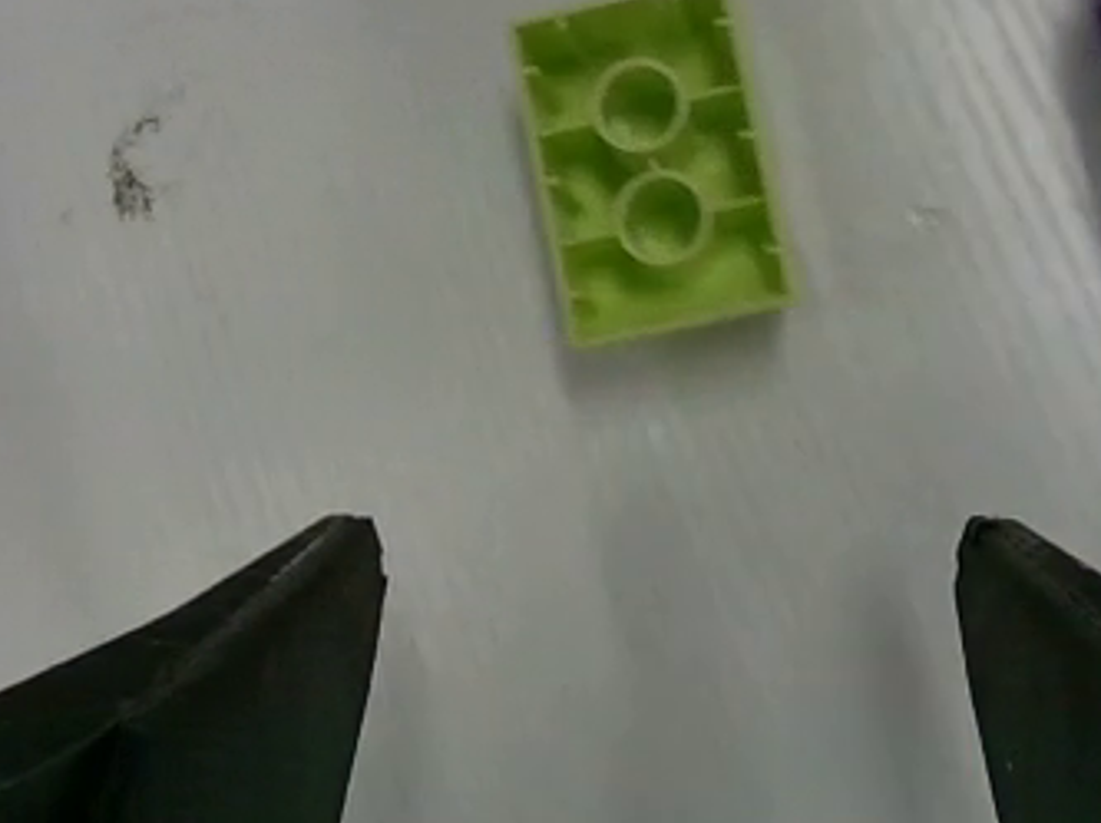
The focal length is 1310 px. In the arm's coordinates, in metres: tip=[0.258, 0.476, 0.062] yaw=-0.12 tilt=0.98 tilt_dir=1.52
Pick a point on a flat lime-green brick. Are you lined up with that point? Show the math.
Flat lime-green brick: pixel (649, 163)
Where the gripper would land if it went straight down: (701, 537)
Error right in the picture ~ -0.004 m
Error up in the picture ~ 0.051 m
Picture right, in the arm's axes = (cos(yaw), sin(yaw)) = (cos(-0.12), sin(-0.12)) = (0.993, -0.120)
Picture up, in the arm's axes = (-sin(yaw), cos(yaw)) = (0.120, 0.993)
Move = error right * picture right + error up * picture up = -0.004 * (0.993, -0.120) + 0.051 * (0.120, 0.993) = (0.002, 0.051) m
New position = tip + move = (0.258, 0.476) + (0.002, 0.051) = (0.260, 0.527) m
Length of the move = sqrt(0.002**2 + 0.051**2) = 0.051 m
Lined up (within 0.02 m)? 0.051 >= 0.02, so no
